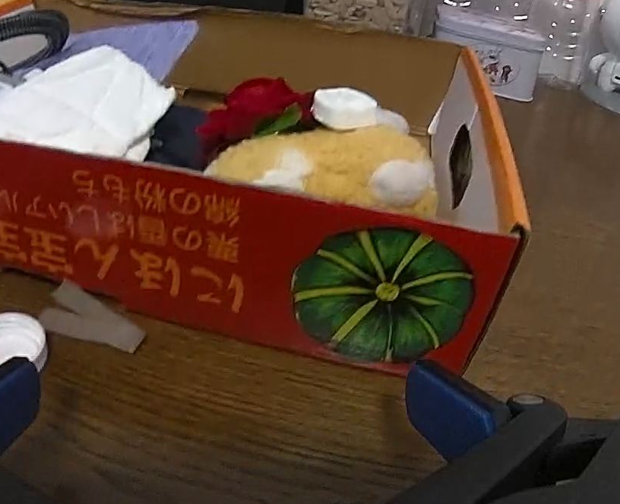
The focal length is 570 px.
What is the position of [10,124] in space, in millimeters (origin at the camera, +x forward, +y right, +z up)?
(219, -130, 56)

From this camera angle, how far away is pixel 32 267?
210 mm

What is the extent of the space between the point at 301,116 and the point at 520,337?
0.444 ft

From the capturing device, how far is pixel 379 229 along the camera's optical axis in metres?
0.168

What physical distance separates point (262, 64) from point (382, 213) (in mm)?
246

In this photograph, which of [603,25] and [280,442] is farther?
[603,25]

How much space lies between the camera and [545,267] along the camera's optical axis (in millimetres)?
281

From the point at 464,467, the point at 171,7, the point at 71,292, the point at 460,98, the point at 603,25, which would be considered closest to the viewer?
the point at 464,467

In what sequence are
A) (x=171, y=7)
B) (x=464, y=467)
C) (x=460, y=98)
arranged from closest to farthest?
(x=464, y=467) → (x=460, y=98) → (x=171, y=7)

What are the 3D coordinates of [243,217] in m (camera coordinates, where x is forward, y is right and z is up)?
(0.174, -0.021, 0.011)

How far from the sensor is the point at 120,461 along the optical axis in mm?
162

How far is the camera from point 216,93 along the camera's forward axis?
0.394 metres

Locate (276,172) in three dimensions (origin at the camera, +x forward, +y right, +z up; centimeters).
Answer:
(21.4, -1.2, 3.0)

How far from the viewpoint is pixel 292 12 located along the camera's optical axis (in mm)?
521

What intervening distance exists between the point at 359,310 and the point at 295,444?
0.049 meters

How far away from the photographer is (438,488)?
69 millimetres

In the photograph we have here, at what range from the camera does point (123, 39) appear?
30.1cm

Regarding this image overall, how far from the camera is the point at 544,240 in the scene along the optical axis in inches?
11.86

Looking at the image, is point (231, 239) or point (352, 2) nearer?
point (231, 239)

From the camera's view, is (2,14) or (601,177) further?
(601,177)

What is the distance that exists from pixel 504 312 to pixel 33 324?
19.8cm

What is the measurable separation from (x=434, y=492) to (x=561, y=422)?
0.031 metres

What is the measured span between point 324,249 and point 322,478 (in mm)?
72
